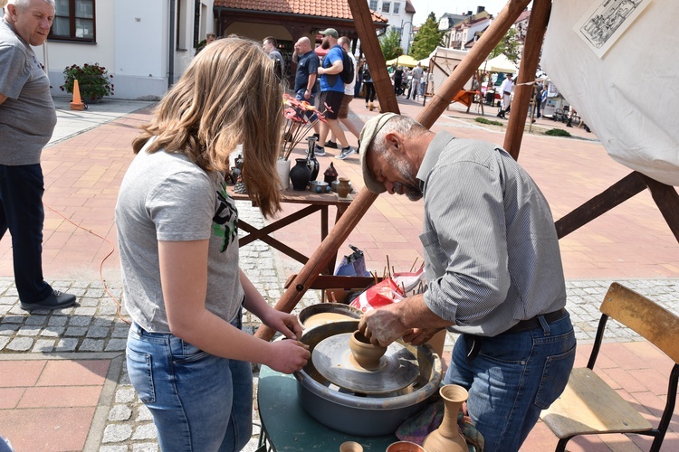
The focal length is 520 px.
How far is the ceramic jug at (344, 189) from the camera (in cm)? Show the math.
Edge pixels: (343, 177), (343, 198)
Real size: about 14.5 cm
Size in pixels = 198 - 177 = 21 px
Distance = focal length * real size / size in pixels = 520 * 14.5 / 21 = 359.0 cm
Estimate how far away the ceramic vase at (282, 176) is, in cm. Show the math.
Edge pixels: (283, 159), (282, 190)
Real size: about 21.6 cm
Size in pixels = sqrt((283 - 282)^2 + (190 - 159)^2) = 31 px
Distance = focal length * real size / size in pixels = 520 * 21.6 / 31 = 362.3 cm
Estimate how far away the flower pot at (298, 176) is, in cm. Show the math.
Edge pixels: (300, 158), (300, 191)
Real size: about 23.2 cm
Size in pixels = 191 - 158 = 33 px
Distance = focal length * real size / size in pixels = 520 * 23.2 / 33 = 365.6 cm
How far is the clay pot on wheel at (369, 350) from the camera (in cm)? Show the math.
Edge pixels: (349, 341), (381, 361)
Real size: about 12.6 cm
Size in pixels = sqrt((381 - 349)^2 + (361 - 341)^2) = 38 px
Distance = focal length * real size / size in pixels = 520 * 12.6 / 38 = 172.4 cm
